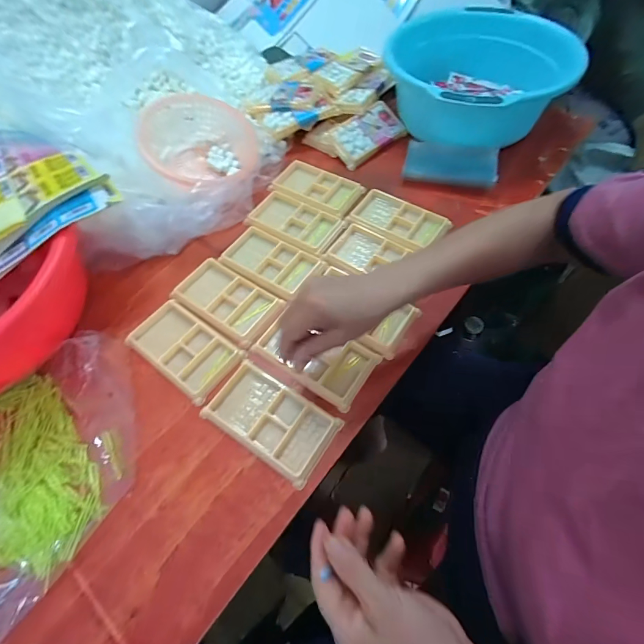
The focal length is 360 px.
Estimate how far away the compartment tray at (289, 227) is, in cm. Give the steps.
Edges: (256, 205), (333, 241)
Actual size ≈ 13.0 cm
Size in pixels = √((333 - 256)² + (241 - 205)²) = 85 px
Distance = focal length × actual size / size in pixels = 360 × 13.0 / 85 = 55.1 cm
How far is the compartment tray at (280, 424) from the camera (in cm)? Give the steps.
Edges: (226, 382), (323, 455)
Actual size ≈ 13.3 cm
Size in pixels = √((323 - 226)² + (455 - 382)²) = 121 px
Distance = focal length × actual size / size in pixels = 360 × 13.3 / 121 = 39.6 cm
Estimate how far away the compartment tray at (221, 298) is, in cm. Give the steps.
Edges: (191, 273), (267, 328)
Actual size ≈ 12.6 cm
Size in pixels = √((267 - 191)² + (328 - 273)²) = 94 px
Distance = focal length × actual size / size in pixels = 360 × 12.6 / 94 = 48.3 cm
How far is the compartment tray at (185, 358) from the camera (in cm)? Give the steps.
Edges: (149, 316), (221, 381)
Actual size ≈ 12.0 cm
Size in pixels = √((221 - 149)² + (381 - 316)²) = 97 px
Distance = focal length × actual size / size in pixels = 360 × 12.0 / 97 = 44.5 cm
